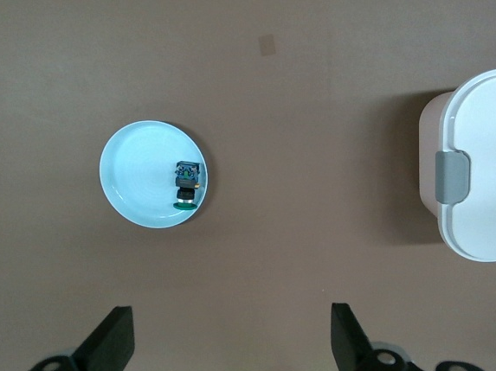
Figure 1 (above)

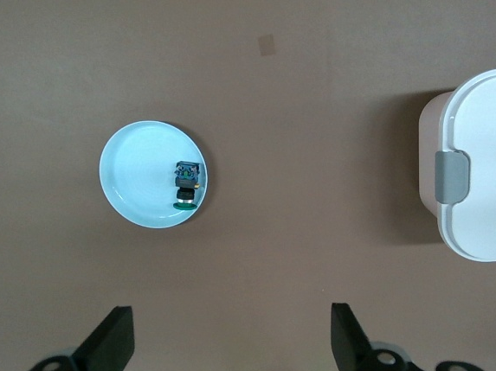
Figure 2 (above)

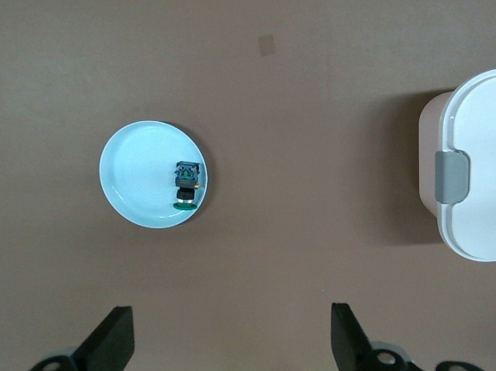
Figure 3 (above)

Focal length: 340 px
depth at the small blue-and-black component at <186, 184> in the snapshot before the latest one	55.3 cm.
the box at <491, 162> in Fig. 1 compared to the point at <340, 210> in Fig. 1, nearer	The box at <491, 162> in Fig. 1.
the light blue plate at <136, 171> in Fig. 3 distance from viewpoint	58.6 cm.
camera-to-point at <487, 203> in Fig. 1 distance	39.6 cm.
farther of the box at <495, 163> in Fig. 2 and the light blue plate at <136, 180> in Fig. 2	The light blue plate.
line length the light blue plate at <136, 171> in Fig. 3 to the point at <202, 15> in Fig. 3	27.9 cm.
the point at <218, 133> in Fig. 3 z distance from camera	56.0 cm.
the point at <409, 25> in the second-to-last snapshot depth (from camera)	49.6 cm.
